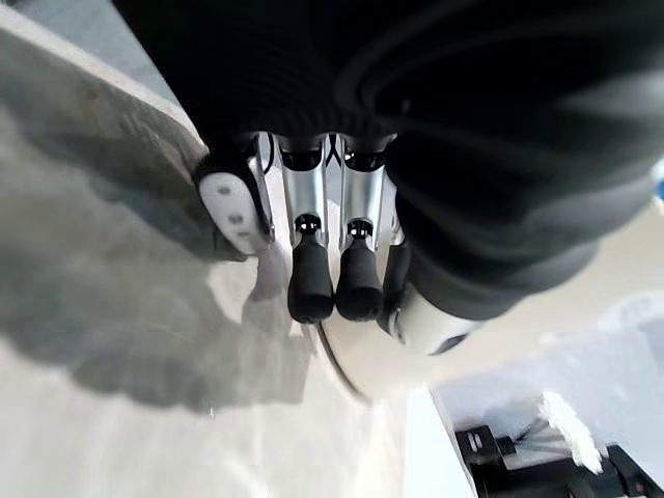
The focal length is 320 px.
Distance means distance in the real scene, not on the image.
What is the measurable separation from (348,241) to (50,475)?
117 mm

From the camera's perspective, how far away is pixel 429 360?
177mm

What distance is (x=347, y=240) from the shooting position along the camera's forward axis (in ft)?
0.483

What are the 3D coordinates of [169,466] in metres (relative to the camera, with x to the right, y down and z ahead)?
(-0.051, 0.058, 0.097)

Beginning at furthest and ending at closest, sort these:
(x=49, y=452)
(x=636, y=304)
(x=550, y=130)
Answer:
1. (x=636, y=304)
2. (x=49, y=452)
3. (x=550, y=130)

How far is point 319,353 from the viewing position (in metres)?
0.178

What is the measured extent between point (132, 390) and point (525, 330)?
0.542 feet

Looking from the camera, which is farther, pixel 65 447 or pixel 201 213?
pixel 201 213

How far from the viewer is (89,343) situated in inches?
3.44

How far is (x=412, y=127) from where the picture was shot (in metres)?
0.061

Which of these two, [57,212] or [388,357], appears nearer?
[57,212]

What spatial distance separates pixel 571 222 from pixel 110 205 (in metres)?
0.127

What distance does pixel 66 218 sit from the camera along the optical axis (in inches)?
3.72

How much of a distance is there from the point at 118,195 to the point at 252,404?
9.2 cm

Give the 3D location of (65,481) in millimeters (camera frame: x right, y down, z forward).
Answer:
(-63, 48, 74)

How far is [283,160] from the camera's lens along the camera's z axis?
0.131 m

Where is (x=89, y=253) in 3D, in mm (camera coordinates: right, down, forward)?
(-72, -5, 95)

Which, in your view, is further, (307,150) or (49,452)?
(307,150)

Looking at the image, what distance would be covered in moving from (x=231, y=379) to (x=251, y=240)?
0.181 feet

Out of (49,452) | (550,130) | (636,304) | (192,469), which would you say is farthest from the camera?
(636,304)

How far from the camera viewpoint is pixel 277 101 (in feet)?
0.233

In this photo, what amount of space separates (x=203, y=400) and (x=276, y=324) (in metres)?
0.046

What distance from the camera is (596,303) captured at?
14.7 centimetres
